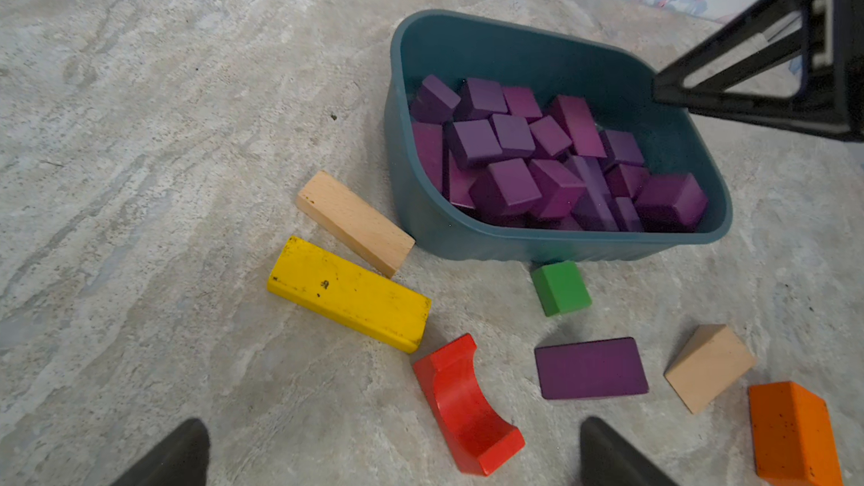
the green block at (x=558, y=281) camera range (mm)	259
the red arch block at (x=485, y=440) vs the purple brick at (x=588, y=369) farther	purple brick
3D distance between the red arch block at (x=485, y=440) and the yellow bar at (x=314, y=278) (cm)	12
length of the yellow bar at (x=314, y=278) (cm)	9
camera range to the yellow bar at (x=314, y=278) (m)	0.21
